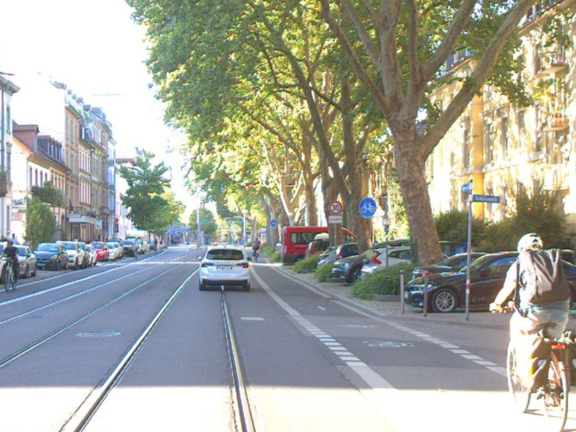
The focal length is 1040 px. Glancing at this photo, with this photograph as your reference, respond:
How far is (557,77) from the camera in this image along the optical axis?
52.4 m

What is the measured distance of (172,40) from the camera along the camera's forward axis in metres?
37.4

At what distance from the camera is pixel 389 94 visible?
32.3 m

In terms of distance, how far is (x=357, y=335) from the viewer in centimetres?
1788

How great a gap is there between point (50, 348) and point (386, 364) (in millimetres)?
5252

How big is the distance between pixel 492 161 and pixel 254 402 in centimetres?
5596

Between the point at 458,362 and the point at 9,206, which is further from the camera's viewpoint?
the point at 9,206

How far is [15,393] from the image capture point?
35.0 ft

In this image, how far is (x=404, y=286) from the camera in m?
30.7

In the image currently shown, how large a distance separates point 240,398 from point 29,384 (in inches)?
101

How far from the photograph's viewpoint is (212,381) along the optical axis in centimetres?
1162

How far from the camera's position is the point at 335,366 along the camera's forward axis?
43.6 ft

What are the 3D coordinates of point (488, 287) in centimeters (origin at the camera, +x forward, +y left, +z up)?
(2581, -492, -166)

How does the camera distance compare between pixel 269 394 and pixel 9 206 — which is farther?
pixel 9 206

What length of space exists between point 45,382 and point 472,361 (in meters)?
5.92

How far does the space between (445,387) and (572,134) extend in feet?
135

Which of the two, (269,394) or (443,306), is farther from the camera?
(443,306)

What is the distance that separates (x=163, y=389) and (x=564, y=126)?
142 ft

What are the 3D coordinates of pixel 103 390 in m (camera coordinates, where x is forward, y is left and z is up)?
(10.93, 1.96, -1.77)

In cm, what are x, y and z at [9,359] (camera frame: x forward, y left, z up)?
(1403, 382, -188)

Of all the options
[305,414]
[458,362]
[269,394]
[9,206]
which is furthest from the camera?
[9,206]

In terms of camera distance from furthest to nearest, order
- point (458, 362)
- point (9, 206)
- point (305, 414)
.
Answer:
point (9, 206) > point (458, 362) > point (305, 414)

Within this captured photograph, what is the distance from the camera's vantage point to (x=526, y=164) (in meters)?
57.6
